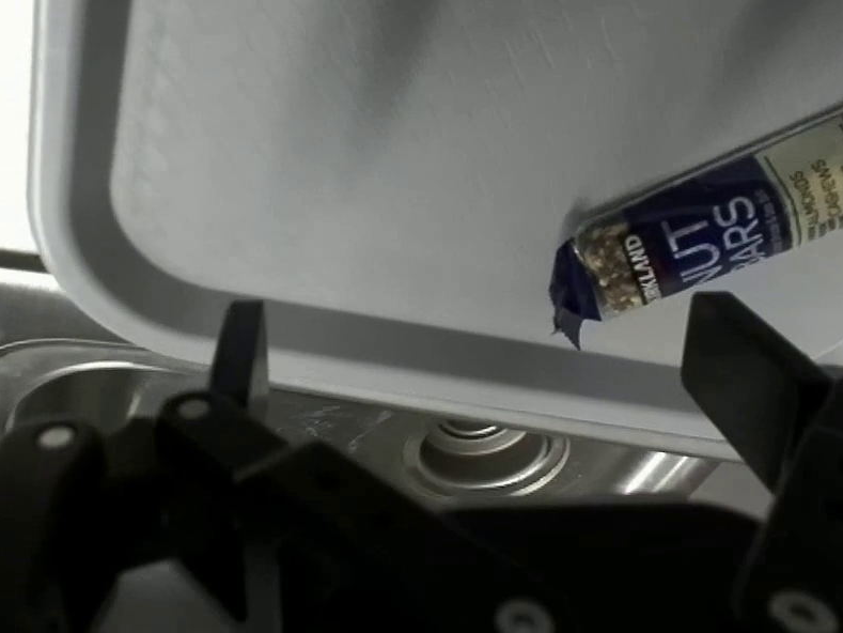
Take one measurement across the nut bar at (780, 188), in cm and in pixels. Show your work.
Actual size ≈ 3.3 cm
Endpoints: (760, 140), (804, 243)
Size in the image = sqrt((804 - 760)^2 + (243 - 140)^2) = 112 px
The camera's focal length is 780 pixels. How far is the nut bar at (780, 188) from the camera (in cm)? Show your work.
Depth = focal length * actual size / size in the image = 780 * 3.3 / 112 = 23.0 cm
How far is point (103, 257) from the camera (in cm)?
23.6
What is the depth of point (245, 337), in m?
0.14
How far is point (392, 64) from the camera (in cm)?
21.1
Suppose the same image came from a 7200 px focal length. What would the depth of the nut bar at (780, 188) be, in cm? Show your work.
Depth = focal length * actual size / size in the image = 7200 * 3.3 / 112 = 212.1 cm
